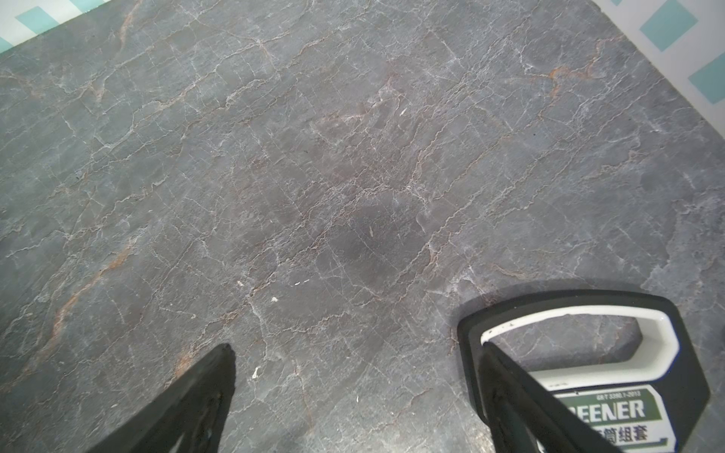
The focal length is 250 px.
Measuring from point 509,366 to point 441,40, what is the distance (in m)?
0.247

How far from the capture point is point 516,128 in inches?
7.99

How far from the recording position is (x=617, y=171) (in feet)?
0.615

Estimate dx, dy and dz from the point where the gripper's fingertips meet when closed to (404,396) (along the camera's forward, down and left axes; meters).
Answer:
(0.072, 0.060, -0.033)

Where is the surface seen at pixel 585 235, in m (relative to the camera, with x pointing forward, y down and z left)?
(0.179, 0.012, -0.162)

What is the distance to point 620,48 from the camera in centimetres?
21.1

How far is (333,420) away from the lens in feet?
0.547

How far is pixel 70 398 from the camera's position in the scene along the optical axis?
186 mm

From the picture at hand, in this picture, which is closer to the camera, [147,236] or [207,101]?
[147,236]

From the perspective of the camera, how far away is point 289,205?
0.674 feet

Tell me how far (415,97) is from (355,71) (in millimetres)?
60

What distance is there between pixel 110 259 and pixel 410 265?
0.242 metres

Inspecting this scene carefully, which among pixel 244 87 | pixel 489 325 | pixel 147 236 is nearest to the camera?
pixel 489 325

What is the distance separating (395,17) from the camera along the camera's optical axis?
241 mm

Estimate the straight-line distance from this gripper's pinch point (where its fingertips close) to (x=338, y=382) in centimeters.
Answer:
9.5

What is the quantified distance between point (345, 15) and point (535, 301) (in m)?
0.278

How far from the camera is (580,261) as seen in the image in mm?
175

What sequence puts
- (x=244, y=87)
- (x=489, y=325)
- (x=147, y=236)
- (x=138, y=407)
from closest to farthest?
(x=489, y=325)
(x=138, y=407)
(x=147, y=236)
(x=244, y=87)

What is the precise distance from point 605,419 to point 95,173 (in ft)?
1.351

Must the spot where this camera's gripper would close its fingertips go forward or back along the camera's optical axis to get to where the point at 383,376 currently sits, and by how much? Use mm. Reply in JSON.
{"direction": "forward", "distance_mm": 76}

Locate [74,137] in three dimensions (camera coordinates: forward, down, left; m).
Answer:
(0.242, -0.071, 0.270)

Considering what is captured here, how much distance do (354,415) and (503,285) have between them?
5.11 inches

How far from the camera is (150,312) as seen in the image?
195mm

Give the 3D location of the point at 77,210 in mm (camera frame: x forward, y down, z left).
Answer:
(223, -5, 245)

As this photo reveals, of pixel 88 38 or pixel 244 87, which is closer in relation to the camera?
pixel 244 87

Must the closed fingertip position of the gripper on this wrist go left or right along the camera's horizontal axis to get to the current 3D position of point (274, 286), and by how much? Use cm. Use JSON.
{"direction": "left", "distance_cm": 6.0}
